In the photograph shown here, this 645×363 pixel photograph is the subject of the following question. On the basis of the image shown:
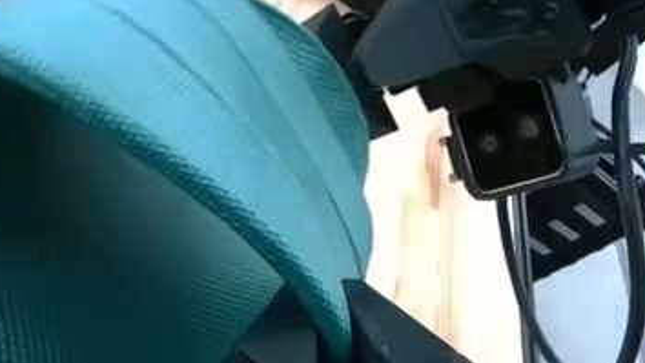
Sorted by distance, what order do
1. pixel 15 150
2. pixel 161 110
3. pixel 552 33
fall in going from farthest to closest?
pixel 552 33
pixel 15 150
pixel 161 110

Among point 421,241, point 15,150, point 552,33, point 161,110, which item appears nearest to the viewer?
point 161,110

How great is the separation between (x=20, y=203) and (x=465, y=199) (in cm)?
51.3

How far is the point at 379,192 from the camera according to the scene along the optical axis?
52.0cm

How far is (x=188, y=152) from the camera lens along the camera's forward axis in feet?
0.258

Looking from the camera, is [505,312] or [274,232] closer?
[274,232]

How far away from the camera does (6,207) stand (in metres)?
0.124

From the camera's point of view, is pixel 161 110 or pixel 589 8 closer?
pixel 161 110

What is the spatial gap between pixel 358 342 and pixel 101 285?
0.078 meters

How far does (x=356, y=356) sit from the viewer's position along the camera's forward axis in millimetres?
82

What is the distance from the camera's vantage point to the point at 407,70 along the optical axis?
0.190 m

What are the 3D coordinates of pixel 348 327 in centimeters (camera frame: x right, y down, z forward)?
(0.4, 2.1, 8.5)

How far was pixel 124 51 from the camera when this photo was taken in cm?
8.6

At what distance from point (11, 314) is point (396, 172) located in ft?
1.488

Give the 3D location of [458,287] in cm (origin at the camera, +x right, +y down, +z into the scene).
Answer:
(11.4, 9.0, 51.1)

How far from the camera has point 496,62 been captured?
197 millimetres

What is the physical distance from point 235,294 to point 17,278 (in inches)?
1.97

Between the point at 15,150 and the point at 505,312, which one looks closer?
the point at 15,150

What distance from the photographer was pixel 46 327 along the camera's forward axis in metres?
0.124

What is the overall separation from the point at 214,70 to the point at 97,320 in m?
0.068

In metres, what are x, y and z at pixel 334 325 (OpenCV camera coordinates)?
(0.001, 0.021, 0.084)

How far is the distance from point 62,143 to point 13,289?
0.112 feet

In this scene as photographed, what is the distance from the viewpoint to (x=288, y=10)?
0.599 metres
